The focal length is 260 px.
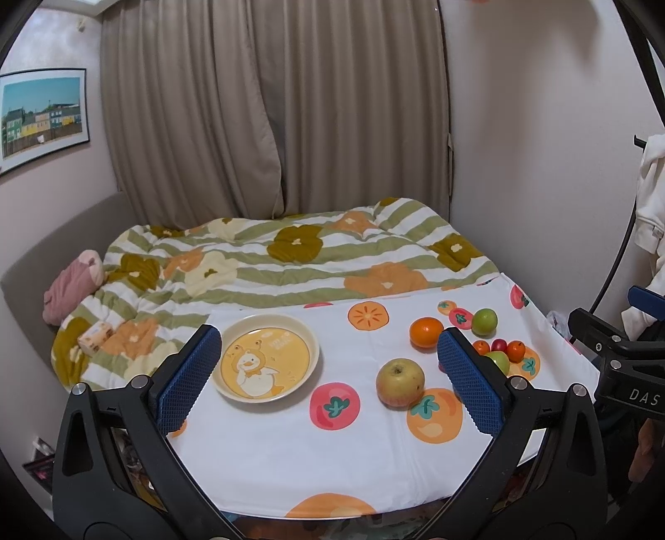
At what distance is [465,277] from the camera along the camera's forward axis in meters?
0.828

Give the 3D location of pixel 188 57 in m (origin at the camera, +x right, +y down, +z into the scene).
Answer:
(-0.767, -1.065, 0.913)

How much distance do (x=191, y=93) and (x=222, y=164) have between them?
0.471m

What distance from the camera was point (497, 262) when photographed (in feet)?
3.564

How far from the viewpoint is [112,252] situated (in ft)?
3.102

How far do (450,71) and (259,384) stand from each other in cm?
168.6

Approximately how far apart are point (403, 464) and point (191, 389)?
305 millimetres

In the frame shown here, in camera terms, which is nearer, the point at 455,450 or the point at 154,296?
the point at 455,450

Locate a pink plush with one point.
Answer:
[71,287]

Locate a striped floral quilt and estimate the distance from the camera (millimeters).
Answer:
(291, 262), 1047 millimeters

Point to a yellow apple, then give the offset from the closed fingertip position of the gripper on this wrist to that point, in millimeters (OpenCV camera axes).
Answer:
[400,381], offset (92, 133, 170)

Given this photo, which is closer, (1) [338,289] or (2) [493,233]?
(1) [338,289]

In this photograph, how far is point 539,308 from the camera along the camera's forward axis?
78.9 centimetres

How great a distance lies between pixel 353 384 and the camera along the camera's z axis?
1.186 ft

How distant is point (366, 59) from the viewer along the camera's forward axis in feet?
3.589

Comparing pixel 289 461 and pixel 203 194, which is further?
pixel 203 194

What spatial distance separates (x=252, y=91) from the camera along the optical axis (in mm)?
1021

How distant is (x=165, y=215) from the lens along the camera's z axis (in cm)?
140.2

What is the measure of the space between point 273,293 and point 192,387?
32.51 inches

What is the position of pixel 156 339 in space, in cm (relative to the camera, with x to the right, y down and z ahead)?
(-58.7, 28.5, 68.4)
